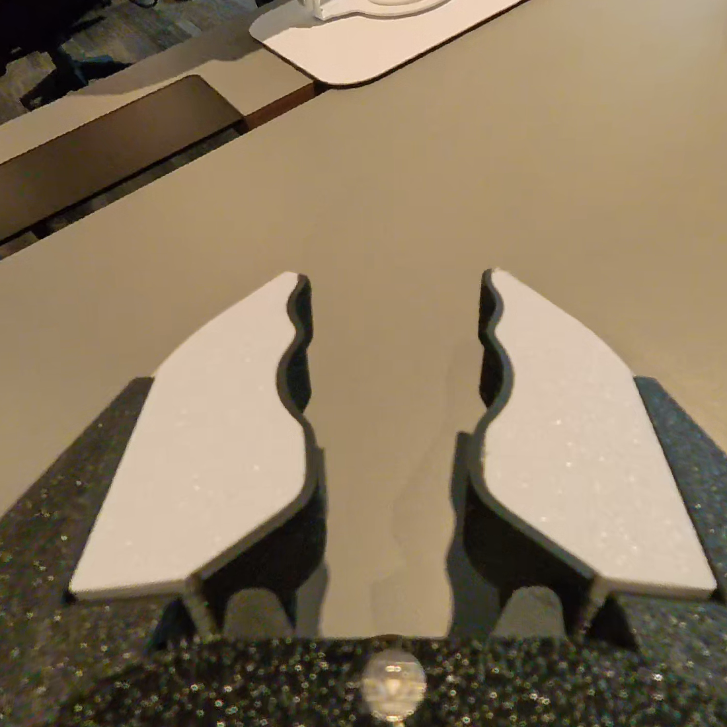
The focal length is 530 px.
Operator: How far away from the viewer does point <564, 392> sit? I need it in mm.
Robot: 90
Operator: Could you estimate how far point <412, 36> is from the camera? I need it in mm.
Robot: 353
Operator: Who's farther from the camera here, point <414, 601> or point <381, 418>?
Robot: point <381, 418>
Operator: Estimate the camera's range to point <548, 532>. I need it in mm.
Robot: 68
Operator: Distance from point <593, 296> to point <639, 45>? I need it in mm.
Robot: 199
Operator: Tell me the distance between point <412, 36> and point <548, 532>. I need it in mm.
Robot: 380
